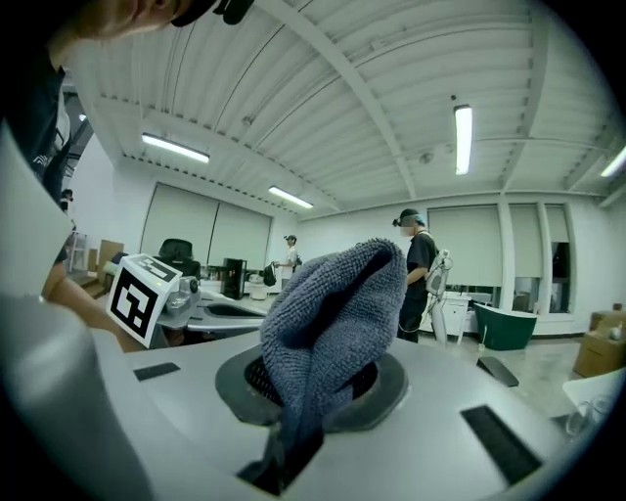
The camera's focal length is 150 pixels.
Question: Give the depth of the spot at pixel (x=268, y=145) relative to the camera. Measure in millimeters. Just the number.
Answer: 2030

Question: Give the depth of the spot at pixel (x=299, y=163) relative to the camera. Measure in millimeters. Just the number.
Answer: 2495

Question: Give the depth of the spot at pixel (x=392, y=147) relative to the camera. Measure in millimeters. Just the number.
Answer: 1609

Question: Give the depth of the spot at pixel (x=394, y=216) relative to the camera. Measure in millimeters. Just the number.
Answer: 3214

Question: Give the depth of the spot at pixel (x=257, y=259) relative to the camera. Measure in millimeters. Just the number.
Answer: 4517

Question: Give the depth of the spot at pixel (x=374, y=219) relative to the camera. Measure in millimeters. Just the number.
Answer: 3539

